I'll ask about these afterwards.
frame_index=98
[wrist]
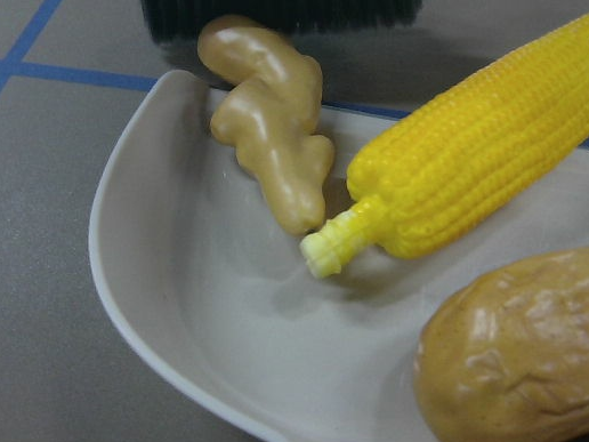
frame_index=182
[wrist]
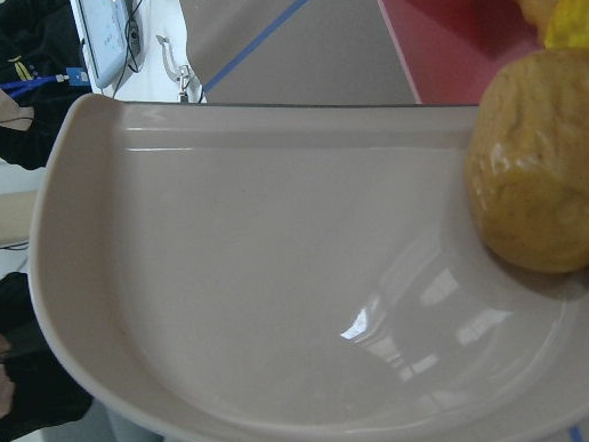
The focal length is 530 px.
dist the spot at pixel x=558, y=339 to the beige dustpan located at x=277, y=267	12 cm.
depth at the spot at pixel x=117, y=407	17 cm.
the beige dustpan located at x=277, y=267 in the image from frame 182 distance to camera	23 cm.
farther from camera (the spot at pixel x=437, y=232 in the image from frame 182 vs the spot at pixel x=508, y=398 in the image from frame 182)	The spot at pixel x=437, y=232 in the image from frame 182.
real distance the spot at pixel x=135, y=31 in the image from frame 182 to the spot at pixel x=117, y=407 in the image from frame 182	110 cm.
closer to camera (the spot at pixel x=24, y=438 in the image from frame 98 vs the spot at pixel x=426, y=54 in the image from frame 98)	The spot at pixel x=24, y=438 in the image from frame 98.
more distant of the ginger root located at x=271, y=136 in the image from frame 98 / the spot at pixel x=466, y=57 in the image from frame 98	The spot at pixel x=466, y=57 in the image from frame 98.
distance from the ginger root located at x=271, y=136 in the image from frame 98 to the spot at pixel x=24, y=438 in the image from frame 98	14 cm.
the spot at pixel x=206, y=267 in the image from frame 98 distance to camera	22 cm.
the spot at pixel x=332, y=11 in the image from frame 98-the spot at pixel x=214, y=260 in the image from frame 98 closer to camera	The spot at pixel x=214, y=260 in the image from frame 98.
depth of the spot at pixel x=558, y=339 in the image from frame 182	20 cm.
